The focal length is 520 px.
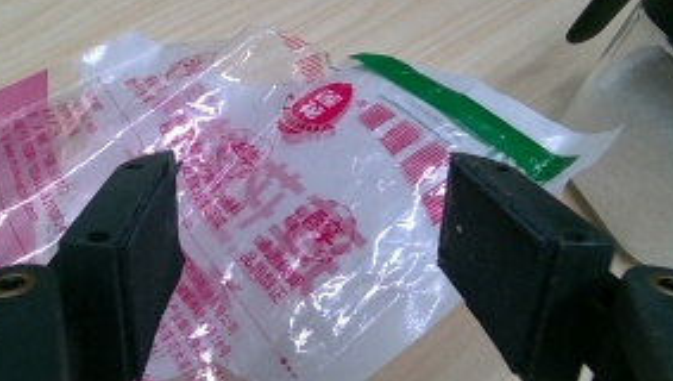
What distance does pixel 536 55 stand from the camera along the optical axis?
257 mm

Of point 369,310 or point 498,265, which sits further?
point 369,310

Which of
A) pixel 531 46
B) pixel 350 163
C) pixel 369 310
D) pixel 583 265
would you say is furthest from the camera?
pixel 531 46

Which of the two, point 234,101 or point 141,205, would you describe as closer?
point 141,205

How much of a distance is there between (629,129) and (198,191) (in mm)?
138

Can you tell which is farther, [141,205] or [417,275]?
[417,275]

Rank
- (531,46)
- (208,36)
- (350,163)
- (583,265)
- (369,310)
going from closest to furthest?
(583,265)
(369,310)
(350,163)
(208,36)
(531,46)

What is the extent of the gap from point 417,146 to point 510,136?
27mm

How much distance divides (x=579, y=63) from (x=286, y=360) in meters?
0.21

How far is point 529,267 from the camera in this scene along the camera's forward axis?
78 millimetres

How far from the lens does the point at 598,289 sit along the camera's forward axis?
0.252 feet

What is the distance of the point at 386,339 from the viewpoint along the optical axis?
0.411 ft

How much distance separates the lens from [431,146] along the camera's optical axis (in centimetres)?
15.6

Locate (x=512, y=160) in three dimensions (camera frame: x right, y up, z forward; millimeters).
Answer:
(49, 8, 151)

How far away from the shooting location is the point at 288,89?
0.589 ft

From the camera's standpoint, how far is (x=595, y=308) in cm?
7.6

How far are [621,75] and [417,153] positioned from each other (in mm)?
74

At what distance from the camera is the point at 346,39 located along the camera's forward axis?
246mm

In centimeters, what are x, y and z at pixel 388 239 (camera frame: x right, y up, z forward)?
(1.3, -1.3, 13.9)

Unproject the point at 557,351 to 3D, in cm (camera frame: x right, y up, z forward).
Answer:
(3.2, -2.4, 8.0)

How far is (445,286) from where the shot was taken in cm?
13.2

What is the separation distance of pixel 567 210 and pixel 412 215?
60mm
